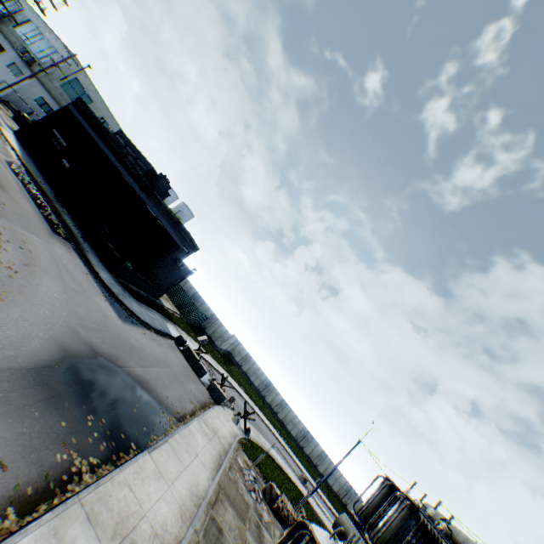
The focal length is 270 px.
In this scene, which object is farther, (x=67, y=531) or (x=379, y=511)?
(x=379, y=511)

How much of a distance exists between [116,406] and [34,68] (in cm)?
4303

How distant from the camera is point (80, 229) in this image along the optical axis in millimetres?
22812

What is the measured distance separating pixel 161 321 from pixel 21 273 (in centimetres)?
1478

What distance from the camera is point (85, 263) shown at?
741 inches

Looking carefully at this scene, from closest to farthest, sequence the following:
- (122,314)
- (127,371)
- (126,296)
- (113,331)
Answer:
(127,371) < (113,331) < (122,314) < (126,296)

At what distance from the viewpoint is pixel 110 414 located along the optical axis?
32.2 ft

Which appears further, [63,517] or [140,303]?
[140,303]

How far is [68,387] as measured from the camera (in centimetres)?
888

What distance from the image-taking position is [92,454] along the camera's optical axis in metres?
7.83

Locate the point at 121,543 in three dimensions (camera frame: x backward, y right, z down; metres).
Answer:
(-6.45, -3.58, 6.44)

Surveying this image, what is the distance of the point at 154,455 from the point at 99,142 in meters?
25.6

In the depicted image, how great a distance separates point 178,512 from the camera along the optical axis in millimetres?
8984

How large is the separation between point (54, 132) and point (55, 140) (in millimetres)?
811

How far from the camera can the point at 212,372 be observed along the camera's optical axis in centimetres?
3080

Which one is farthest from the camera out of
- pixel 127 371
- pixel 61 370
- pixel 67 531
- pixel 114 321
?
pixel 114 321

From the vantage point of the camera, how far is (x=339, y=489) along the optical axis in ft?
155

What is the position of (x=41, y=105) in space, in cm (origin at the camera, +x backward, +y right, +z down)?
(-3416, -2898, -2087)

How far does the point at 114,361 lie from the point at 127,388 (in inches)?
58.7

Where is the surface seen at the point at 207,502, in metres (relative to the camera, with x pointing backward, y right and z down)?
(-10.93, -2.58, 9.27)

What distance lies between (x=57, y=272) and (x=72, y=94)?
114 feet

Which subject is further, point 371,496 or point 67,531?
point 371,496

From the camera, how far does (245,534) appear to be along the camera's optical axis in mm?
11781
